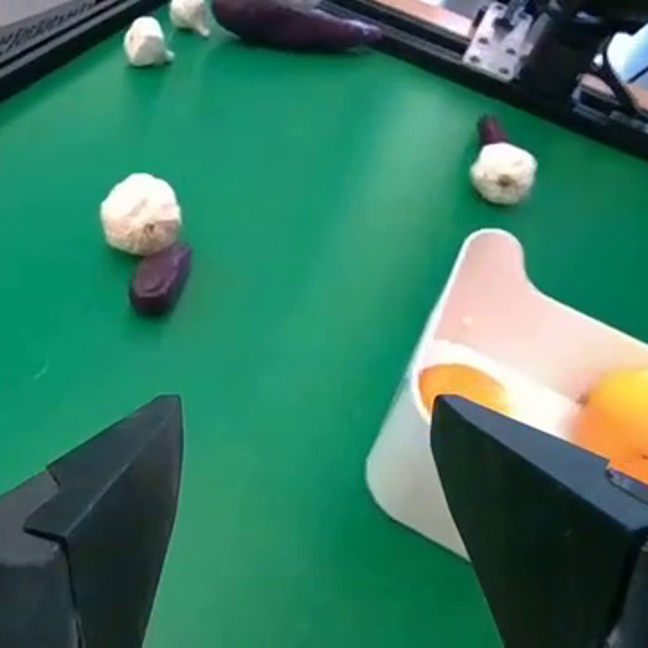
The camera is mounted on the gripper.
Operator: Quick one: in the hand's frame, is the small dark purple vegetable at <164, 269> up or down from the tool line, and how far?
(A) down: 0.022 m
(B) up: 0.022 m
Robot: (A)
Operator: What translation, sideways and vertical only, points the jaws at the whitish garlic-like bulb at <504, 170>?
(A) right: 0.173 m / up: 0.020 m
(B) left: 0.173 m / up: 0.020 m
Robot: (A)
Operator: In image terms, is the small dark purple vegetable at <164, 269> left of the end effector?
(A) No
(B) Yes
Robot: (B)
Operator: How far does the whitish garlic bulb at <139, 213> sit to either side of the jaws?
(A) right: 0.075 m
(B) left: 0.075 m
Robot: (B)
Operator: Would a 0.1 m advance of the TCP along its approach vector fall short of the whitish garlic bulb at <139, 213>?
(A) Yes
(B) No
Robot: (A)
